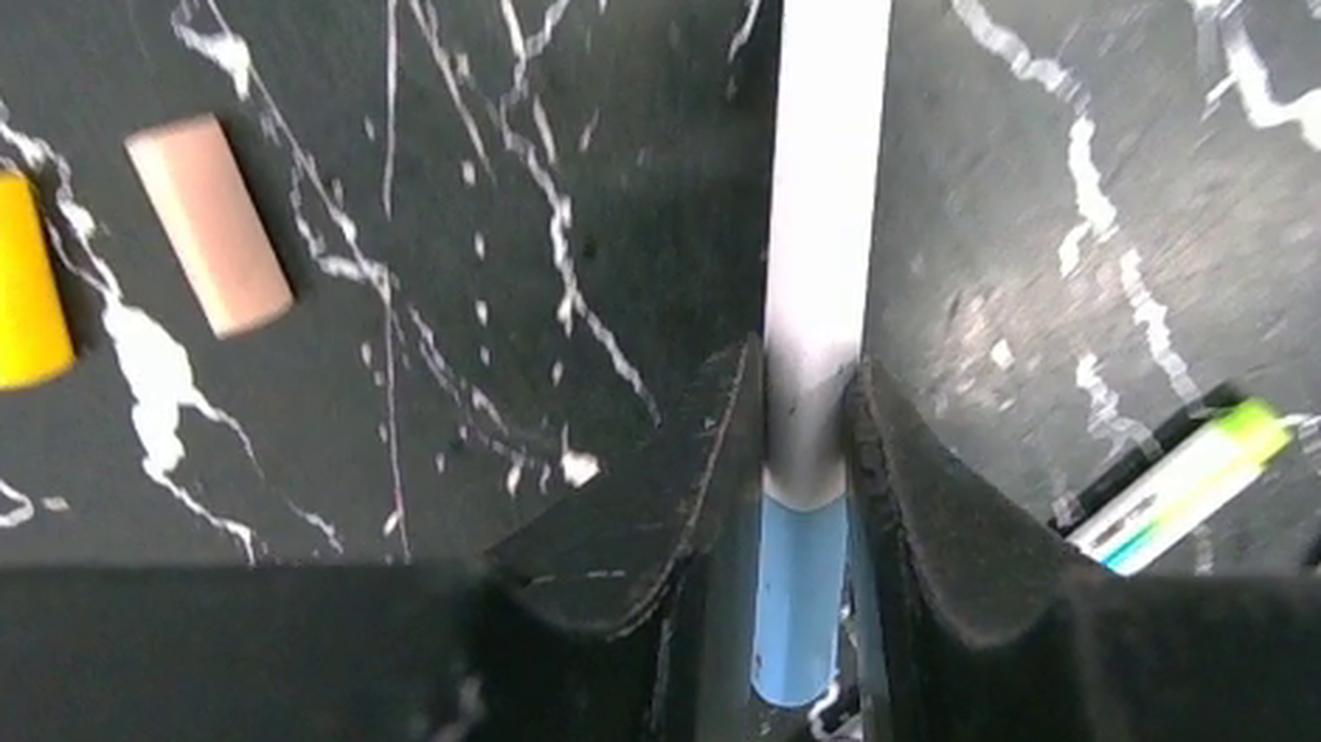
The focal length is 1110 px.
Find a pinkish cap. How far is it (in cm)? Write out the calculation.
Location: (212, 223)
Edges: (168, 124), (260, 323)
Size in pixels = sqrt((260 - 168)^2 + (323 - 124)^2) = 219 px
Actual size: about 3.1 cm
Distance from the camera = focal length * actual size / size in pixels = 1110 * 3.1 / 219 = 15.7 cm
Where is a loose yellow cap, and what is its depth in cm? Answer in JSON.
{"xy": [4, 279], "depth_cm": 15.9}
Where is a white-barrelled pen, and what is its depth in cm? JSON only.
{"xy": [833, 116], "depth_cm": 13.2}
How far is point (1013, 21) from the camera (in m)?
0.163
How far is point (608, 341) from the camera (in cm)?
17.2
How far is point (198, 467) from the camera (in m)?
0.175
